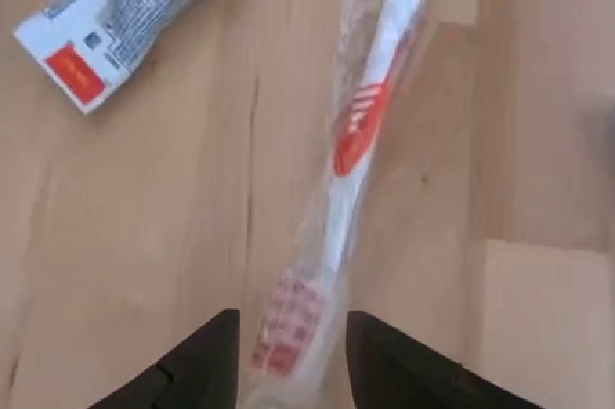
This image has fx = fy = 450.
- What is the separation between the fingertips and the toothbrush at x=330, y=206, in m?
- 0.047 m
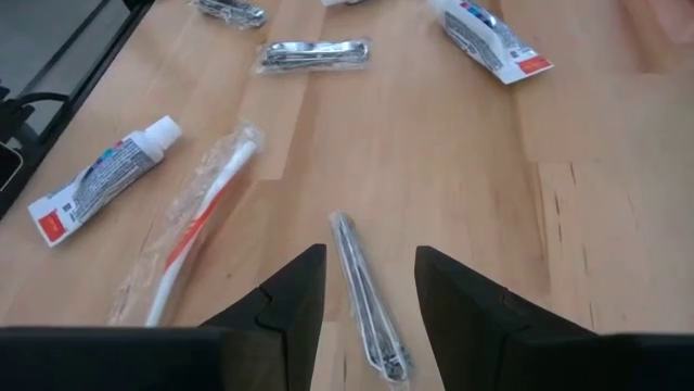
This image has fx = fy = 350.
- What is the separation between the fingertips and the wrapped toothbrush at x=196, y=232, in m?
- 0.123 m
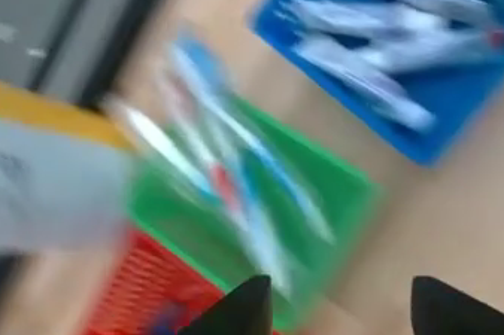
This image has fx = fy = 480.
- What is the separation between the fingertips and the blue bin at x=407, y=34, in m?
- 0.252 m
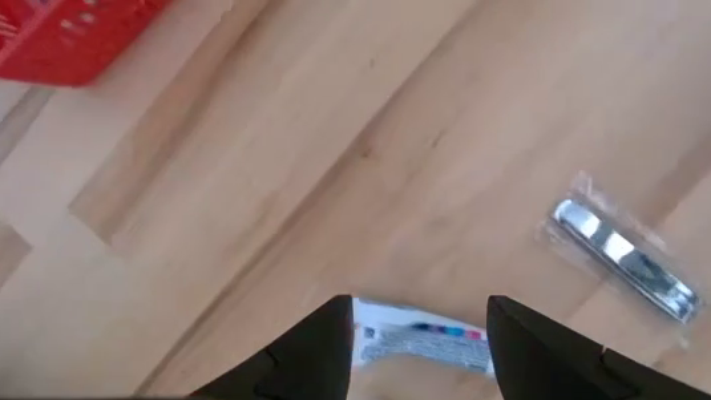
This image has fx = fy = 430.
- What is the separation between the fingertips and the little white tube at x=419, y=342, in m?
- 0.094 m
